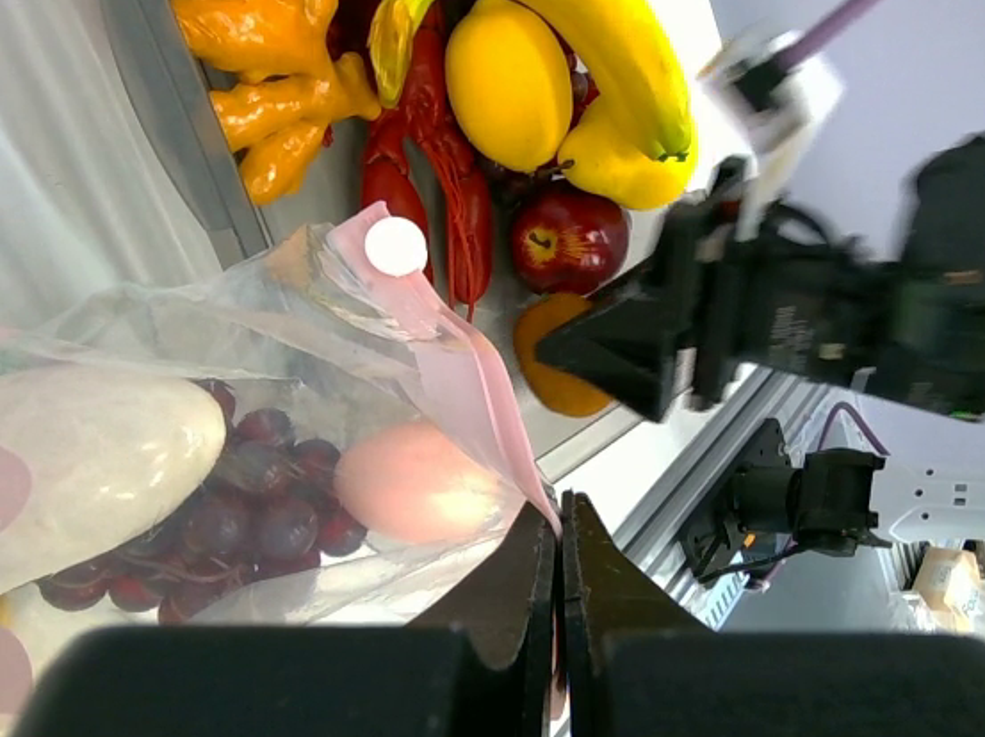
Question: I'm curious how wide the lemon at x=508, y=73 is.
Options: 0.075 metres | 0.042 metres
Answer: 0.075 metres

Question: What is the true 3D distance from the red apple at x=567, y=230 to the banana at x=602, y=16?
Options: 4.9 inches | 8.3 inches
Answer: 4.9 inches

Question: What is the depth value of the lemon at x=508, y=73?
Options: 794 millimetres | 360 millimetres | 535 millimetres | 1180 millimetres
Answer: 360 millimetres

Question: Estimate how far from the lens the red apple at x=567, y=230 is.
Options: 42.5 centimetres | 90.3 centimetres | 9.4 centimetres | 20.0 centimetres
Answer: 42.5 centimetres

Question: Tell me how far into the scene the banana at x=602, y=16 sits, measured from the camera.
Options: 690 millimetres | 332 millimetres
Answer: 332 millimetres

